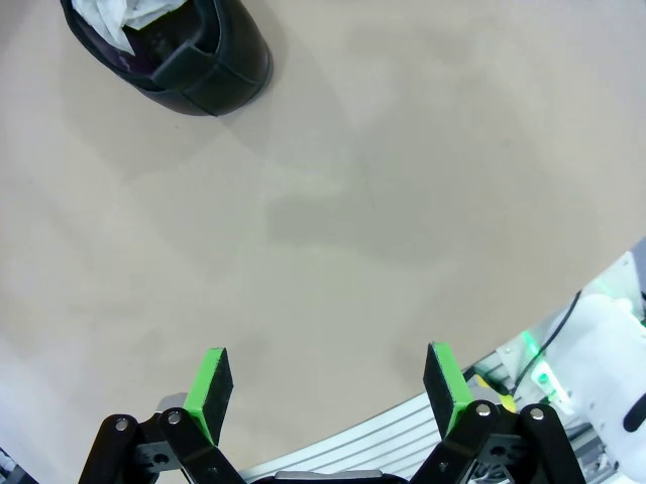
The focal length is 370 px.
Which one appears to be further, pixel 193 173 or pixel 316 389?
pixel 316 389

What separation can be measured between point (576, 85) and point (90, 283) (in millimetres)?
445

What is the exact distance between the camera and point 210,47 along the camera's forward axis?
144 mm

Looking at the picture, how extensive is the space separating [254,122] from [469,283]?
0.201m

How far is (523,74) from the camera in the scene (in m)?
0.210

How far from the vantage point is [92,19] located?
0.145 m

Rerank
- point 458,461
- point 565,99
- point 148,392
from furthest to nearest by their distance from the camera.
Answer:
point 148,392
point 565,99
point 458,461

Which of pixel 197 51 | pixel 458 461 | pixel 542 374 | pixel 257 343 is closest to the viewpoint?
pixel 458 461

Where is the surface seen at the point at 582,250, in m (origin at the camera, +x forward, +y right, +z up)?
(0.254, 0.219, -0.001)

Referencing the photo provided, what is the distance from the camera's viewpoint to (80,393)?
353mm

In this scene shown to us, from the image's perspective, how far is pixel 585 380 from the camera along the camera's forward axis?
335 mm

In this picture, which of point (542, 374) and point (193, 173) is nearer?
point (193, 173)

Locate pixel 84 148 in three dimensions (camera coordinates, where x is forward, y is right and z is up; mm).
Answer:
(247, -196, 83)

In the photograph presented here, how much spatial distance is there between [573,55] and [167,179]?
32.3 cm

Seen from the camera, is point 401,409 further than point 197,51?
Yes

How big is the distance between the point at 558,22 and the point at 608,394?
1.218 feet

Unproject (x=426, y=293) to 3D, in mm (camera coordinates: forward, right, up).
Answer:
(276, 80, -35)

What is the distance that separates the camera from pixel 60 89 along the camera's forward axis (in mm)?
228

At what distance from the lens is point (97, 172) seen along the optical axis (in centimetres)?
25.4

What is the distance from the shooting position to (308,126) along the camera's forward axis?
236 mm

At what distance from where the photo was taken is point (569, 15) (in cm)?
18.7

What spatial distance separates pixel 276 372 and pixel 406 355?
11.5 cm

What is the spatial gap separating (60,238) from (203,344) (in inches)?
6.69
